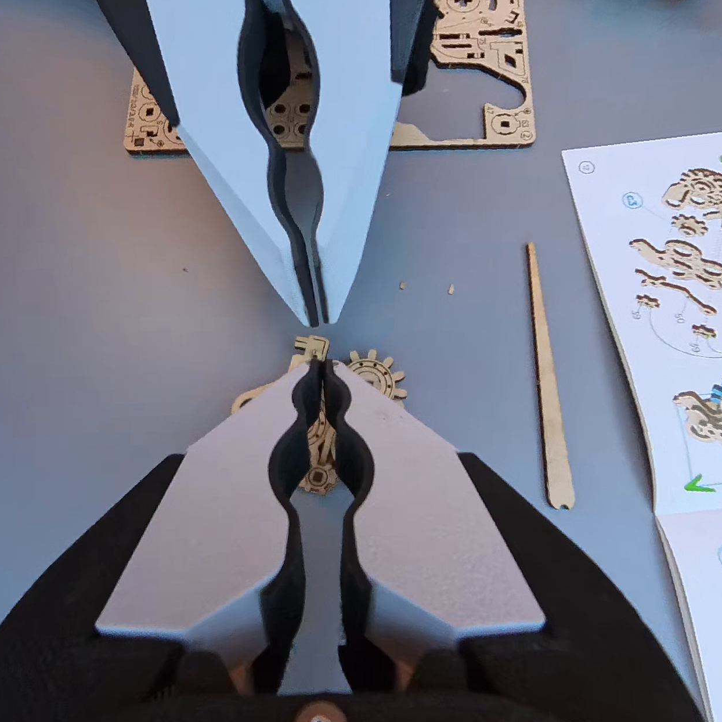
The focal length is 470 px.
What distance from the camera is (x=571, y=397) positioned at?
181 millimetres

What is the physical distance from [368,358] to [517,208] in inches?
3.61

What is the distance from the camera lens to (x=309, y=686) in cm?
14.5

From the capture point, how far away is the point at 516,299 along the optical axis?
0.194 metres

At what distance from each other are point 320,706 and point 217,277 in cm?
17.3

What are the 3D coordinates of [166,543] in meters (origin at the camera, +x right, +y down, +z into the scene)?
(-0.032, 0.030, 0.072)

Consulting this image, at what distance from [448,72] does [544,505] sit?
194mm

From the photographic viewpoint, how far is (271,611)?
6.6 cm

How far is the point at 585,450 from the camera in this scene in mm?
174

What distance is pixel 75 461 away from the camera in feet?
0.551

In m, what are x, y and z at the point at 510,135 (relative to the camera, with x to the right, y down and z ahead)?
(0.062, -0.094, 0.217)

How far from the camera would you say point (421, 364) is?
0.606 ft

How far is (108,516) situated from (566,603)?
0.075 meters

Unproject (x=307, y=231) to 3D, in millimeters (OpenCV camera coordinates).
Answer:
(-24, -52, 202)

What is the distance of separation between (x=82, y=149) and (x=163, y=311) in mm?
92

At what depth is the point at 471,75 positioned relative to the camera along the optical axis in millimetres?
231

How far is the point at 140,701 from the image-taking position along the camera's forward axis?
0.050 metres
